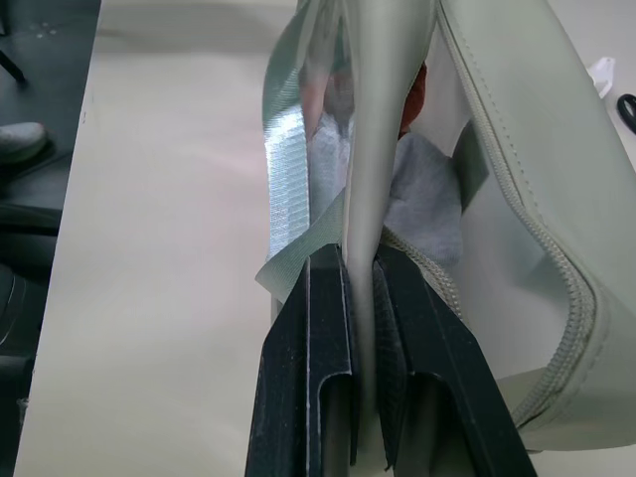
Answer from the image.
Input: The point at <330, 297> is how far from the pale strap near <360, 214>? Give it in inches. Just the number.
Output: 0.8
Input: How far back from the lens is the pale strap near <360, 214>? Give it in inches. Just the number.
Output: 3.2
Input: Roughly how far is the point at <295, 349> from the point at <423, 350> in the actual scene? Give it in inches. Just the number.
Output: 0.8
